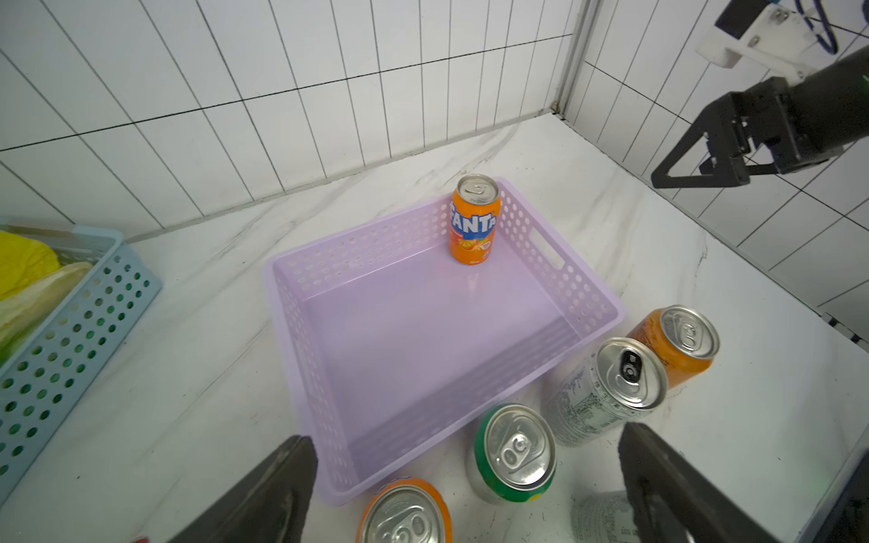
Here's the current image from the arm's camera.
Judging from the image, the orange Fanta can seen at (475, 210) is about twelve centimetres long.
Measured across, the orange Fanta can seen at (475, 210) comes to six centimetres.
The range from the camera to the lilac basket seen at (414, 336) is thirty-eight centimetres.
